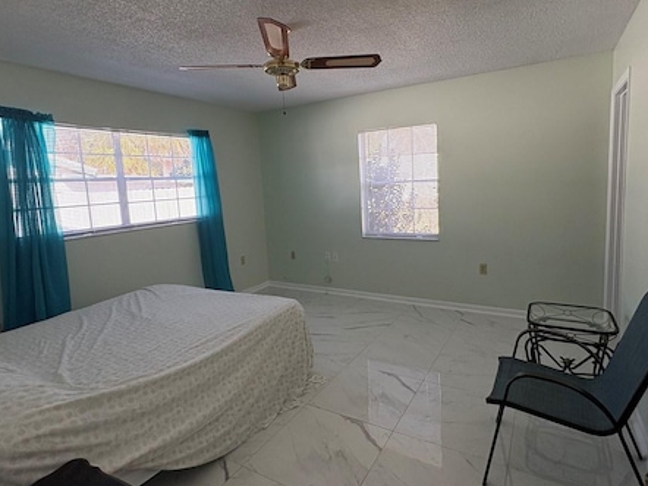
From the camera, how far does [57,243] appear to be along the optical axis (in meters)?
2.98

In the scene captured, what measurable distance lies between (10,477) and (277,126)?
4176 millimetres

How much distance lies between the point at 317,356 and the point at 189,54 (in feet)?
8.38

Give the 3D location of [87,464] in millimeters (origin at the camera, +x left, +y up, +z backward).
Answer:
(845, -789, -1381)

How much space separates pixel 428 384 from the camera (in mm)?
2593

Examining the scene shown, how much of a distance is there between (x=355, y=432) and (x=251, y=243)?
10.6 ft

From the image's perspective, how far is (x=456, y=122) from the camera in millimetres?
3595

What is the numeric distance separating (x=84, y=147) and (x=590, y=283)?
4682 millimetres

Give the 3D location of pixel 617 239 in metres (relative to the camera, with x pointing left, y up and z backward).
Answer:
(-2.29, 0.04, -2.79)

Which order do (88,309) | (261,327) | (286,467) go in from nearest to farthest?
(286,467) → (261,327) → (88,309)

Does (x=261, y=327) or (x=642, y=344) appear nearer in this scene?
(x=642, y=344)

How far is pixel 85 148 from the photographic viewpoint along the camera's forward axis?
3277 millimetres

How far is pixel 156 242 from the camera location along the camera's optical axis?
3.85 meters

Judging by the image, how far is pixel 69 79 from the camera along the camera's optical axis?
3068 mm

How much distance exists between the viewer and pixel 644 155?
1927mm

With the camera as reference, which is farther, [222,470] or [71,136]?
[71,136]

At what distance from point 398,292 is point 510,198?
158 cm

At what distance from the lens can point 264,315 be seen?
240cm

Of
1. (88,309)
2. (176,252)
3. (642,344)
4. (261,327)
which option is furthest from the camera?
(176,252)

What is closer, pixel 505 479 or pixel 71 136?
pixel 505 479

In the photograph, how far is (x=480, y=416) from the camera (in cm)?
222

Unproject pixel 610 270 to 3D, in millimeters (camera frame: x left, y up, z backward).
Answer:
(-2314, -209, -2906)

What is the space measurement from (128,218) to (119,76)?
1.31 meters
